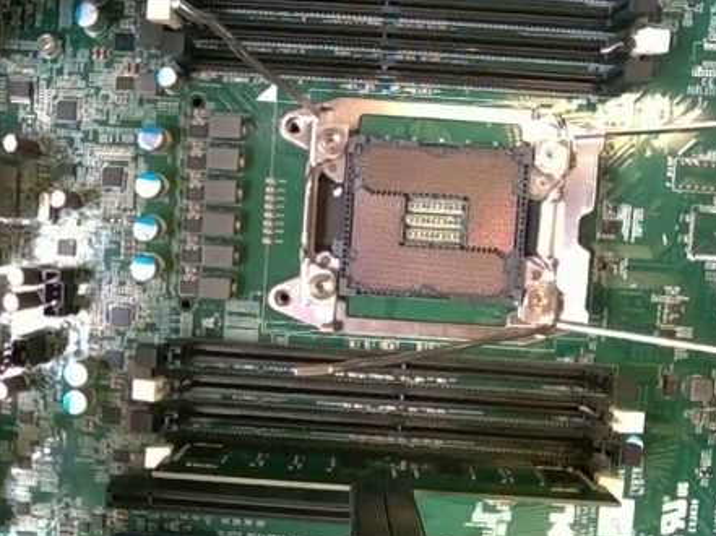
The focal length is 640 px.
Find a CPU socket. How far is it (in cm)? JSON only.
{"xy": [450, 221], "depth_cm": 20.8}
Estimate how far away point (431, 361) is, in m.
0.21
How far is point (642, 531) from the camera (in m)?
0.21
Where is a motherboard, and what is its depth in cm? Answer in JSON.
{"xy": [572, 164], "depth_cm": 20.2}
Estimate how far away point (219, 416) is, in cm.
20.8
